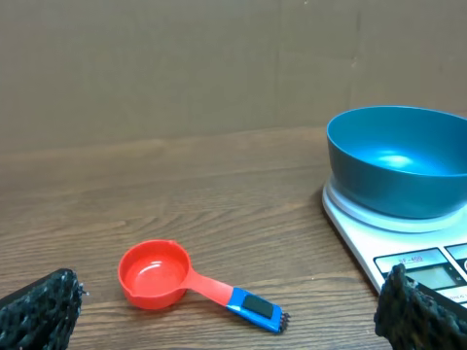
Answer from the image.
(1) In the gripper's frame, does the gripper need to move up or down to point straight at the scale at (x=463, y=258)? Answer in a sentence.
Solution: To aim directly at the scale at (x=463, y=258), the end effector must shift, in its own frame, down.
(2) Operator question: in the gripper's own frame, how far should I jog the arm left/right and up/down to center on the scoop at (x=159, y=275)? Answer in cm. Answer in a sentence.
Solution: To center the scoop at (x=159, y=275) on the tool axis, the gripper moves 7.1 centimeters to the left and 14.4 centimeters down.
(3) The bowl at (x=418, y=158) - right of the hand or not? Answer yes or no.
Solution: yes
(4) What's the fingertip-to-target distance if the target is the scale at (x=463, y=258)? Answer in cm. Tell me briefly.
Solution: Something like 29.0 centimeters.
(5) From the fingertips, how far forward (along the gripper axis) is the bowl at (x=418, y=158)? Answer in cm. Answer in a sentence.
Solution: I'd say 29.0 centimeters.
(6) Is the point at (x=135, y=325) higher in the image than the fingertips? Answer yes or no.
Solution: No.
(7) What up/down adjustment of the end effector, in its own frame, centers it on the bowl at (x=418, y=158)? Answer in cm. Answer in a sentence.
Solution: The up/down move of the end effector in its own frame that lines it up with the bowl at (x=418, y=158) is 8.1 centimeters down.
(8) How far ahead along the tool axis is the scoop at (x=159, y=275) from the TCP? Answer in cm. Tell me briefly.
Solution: 15.6 centimeters.
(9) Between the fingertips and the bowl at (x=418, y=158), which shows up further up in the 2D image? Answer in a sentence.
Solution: In the 2D image, the bowl at (x=418, y=158) appears further up.
